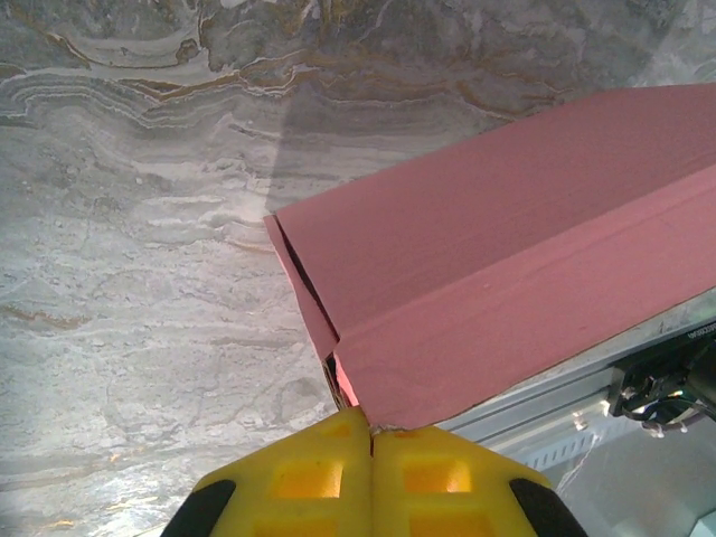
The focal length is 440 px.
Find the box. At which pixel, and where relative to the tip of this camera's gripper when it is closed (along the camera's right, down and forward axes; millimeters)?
(503,281), offset (35, -32, 20)

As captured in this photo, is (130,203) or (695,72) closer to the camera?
(130,203)

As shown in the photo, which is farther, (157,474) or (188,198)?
(157,474)

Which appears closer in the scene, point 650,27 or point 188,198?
point 188,198

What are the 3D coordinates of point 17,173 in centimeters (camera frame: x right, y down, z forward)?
(-13.5, -3.7, 17.0)

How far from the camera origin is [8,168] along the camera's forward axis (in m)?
0.17

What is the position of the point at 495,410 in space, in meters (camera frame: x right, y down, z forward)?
(0.107, 0.114, 0.355)

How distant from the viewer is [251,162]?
19.8 cm

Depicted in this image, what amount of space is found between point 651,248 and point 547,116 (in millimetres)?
132

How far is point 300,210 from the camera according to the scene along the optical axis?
0.657ft

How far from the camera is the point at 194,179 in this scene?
0.634 ft

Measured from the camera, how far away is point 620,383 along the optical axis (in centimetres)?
39.3

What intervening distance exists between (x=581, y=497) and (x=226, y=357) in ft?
1.52

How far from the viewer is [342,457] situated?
7.0 cm

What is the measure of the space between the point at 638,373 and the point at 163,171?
0.41 m

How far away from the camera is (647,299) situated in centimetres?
11.1

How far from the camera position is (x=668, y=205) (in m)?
0.12

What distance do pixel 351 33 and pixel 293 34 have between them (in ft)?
0.08
